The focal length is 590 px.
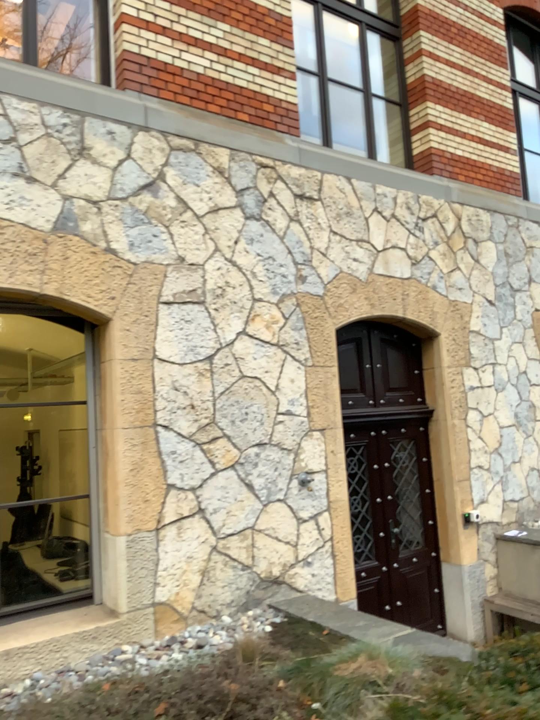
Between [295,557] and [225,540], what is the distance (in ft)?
2.08

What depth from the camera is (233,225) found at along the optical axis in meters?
4.43

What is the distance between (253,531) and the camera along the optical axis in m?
4.20

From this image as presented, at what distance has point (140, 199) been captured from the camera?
4012mm

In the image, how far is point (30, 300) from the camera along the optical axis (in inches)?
141

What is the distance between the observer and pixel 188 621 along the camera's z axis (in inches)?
150

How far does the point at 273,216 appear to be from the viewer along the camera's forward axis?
4.66 meters

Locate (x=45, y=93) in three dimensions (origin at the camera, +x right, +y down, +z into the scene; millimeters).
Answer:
(-1396, -1618, 3695)

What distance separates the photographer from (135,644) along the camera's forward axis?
3.51 meters

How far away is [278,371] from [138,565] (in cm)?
169

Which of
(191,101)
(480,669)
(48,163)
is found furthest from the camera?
(191,101)

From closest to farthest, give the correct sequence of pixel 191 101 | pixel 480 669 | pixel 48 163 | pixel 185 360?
pixel 480 669 < pixel 48 163 < pixel 185 360 < pixel 191 101

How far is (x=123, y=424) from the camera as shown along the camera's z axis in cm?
379

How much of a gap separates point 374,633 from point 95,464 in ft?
6.52

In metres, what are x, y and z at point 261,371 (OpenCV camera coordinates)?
(-0.05, 0.14, 4.42)

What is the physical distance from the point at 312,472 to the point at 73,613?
1.93 meters

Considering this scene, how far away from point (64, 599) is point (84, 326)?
1.73m

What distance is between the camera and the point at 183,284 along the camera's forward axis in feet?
13.6

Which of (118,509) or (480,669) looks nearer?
(480,669)

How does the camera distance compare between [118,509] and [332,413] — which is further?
[332,413]

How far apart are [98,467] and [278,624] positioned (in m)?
1.52

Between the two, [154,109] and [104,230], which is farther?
[154,109]

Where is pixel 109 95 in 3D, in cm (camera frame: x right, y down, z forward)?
(-109, -176, 407)
